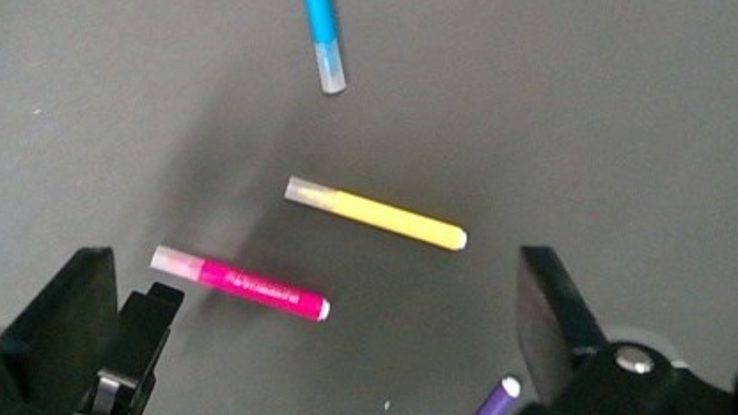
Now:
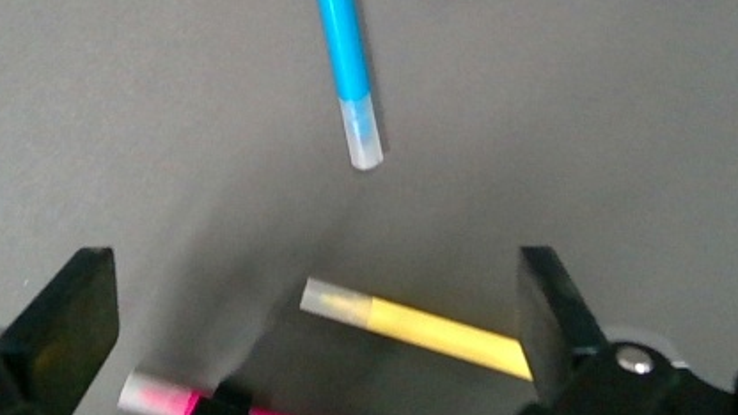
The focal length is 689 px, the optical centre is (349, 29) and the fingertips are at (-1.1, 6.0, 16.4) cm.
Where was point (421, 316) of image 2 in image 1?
[379, 205]
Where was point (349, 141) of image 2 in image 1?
[320, 72]
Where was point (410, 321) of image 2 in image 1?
[370, 208]
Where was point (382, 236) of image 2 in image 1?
[345, 141]
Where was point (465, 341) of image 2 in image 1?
[415, 224]
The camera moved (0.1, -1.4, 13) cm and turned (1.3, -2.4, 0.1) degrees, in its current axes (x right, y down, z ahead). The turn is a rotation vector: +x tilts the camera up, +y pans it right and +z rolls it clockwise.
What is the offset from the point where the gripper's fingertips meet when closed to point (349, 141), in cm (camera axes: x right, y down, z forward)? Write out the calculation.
Match in image 1: (320, 72)
Lens distortion: small
With the camera's turn undone = (320, 72) rotated by (-1.3, 2.4, -0.1) degrees = (349, 88)
Shift in y = 88 - 141 = -53 px
Pixels from centre = 88 - 29 = 59 px
Depth = (focal length * move down - pixels from centre * move ahead) / shift = (689 * (-1.4) - 59 * 13) / (-53) = (-964.6 - 767) / (-53) = -1731.6 / (-53) = 32.7 cm
Right of the camera = (x - centre x) * depth / focal length = (349 - 349) * 32.7 / 689 = 0.0 cm
Down from the camera = (y - centre y) * depth / focal length = (141 - 29) * 32.7 / 689 = 5.3 cm
Offset = (right, down, depth) - fingertips = (0.0, 5.3, 32.7) - (-1.1, 6.0, 16.4) = (1.1, -0.7, 16.3) cm
Between the fingers? no
